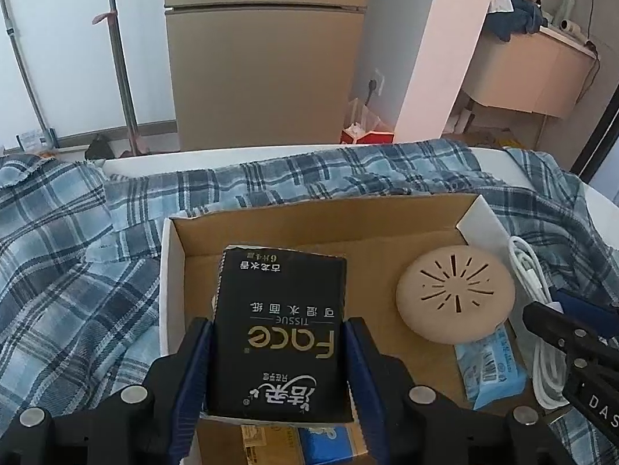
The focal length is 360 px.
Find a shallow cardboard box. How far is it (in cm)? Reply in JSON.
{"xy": [383, 233], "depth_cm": 26.6}
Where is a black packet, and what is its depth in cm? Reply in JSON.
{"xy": [279, 365], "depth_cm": 10.6}
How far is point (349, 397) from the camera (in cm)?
10.2
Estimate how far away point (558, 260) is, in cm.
25.7
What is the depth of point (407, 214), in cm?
25.8
